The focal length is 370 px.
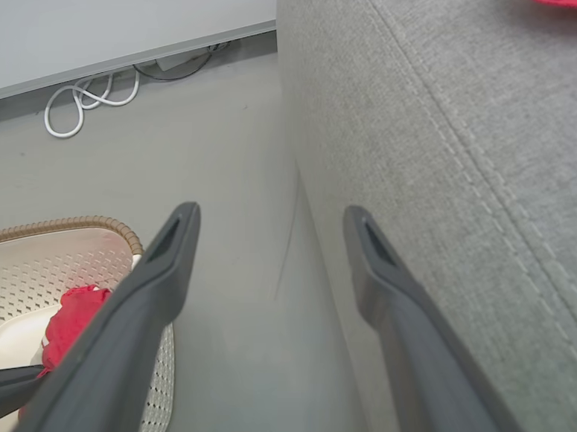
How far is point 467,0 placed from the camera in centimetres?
15.4

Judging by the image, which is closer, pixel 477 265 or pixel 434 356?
pixel 434 356

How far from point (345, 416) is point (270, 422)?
0.077 metres

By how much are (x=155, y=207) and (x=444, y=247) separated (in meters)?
0.486

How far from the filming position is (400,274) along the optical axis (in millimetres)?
81

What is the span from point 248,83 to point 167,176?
24.4 centimetres

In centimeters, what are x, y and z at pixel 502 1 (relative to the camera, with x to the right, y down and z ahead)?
(8.8, -8.9, 14.6)

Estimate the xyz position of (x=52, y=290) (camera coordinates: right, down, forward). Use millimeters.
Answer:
(-285, 90, 427)

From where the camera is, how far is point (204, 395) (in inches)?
15.79

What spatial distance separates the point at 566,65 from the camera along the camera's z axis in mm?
123

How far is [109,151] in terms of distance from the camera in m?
0.618

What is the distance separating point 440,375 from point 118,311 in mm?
60

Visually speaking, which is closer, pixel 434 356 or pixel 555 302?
pixel 434 356

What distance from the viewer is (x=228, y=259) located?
48.6 cm

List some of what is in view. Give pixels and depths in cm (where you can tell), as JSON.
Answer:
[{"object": "pale wall", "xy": [24, 6], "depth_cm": 52.6}, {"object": "white cable", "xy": [87, 102]}]

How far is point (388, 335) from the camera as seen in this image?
7.7cm

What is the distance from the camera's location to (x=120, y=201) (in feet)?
1.824

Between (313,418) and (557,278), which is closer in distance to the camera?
(557,278)
